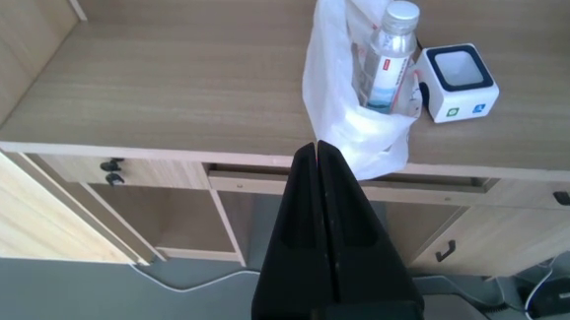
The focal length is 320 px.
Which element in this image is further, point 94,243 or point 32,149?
point 94,243

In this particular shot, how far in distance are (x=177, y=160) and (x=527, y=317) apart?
1.139 metres

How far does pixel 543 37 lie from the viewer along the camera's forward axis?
2.203ft

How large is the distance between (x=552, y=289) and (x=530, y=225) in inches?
21.18

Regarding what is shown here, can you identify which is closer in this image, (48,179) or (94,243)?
(48,179)

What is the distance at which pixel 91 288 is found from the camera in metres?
1.067

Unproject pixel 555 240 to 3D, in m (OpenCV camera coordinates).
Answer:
(0.591, 0.177, 0.717)

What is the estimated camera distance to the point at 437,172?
0.499m

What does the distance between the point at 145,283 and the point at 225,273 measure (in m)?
0.264

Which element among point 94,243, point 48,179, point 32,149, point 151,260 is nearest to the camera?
point 32,149

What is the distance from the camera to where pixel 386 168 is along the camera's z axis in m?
0.447

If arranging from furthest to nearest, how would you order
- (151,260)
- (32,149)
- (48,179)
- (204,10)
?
(151,260) → (204,10) → (48,179) → (32,149)

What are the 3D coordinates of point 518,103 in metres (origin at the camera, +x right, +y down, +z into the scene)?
(0.397, -0.096, 0.562)

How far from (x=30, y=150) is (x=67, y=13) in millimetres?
312

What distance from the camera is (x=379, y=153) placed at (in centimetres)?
42.5

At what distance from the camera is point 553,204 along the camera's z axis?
23.37 inches

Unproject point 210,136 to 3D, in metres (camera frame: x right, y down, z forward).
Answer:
(-0.116, -0.036, 0.508)

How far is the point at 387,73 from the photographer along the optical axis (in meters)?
0.415

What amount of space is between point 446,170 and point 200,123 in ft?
1.264

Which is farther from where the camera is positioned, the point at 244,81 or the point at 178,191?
the point at 178,191

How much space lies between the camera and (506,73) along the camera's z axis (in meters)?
0.607

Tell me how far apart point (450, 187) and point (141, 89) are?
22.46 inches

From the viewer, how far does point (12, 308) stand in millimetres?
1026
